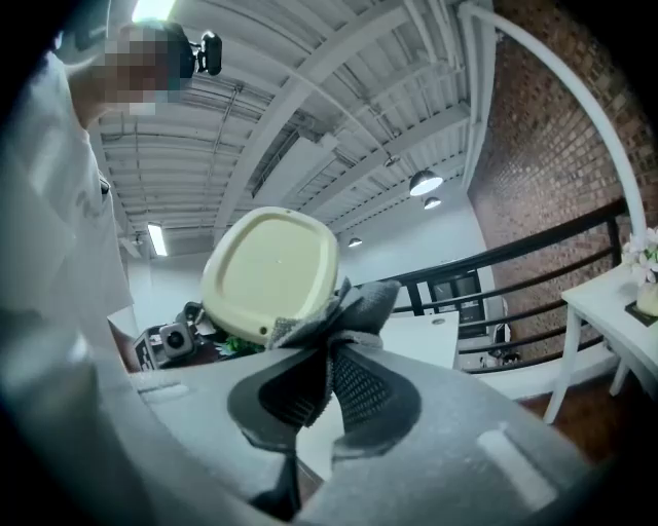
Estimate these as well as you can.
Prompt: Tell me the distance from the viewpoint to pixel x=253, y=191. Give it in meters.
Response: 2.25

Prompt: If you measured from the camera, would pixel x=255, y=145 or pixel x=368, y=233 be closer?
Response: pixel x=255, y=145

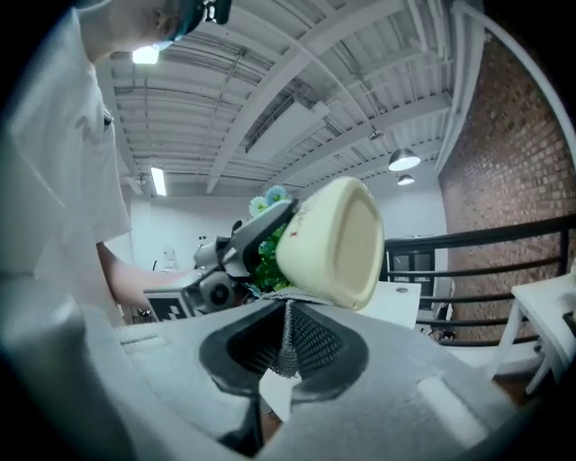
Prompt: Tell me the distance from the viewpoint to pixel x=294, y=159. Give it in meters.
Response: 3.21

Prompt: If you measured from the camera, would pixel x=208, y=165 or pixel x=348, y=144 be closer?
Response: pixel x=348, y=144

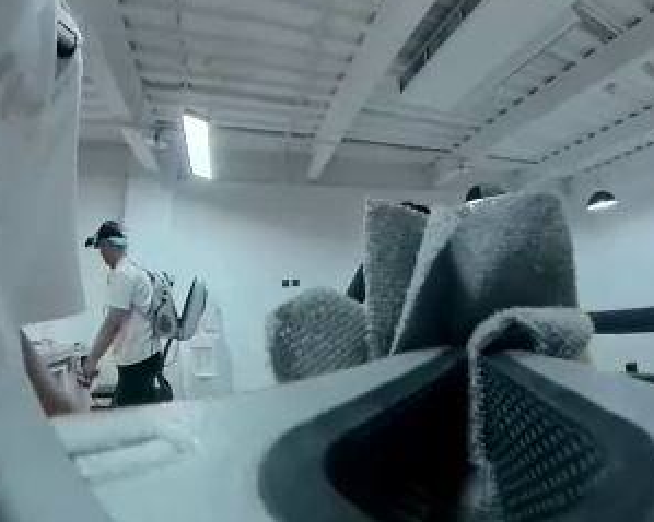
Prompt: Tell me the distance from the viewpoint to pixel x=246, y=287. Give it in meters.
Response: 4.15

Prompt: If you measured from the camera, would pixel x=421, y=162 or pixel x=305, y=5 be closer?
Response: pixel x=305, y=5

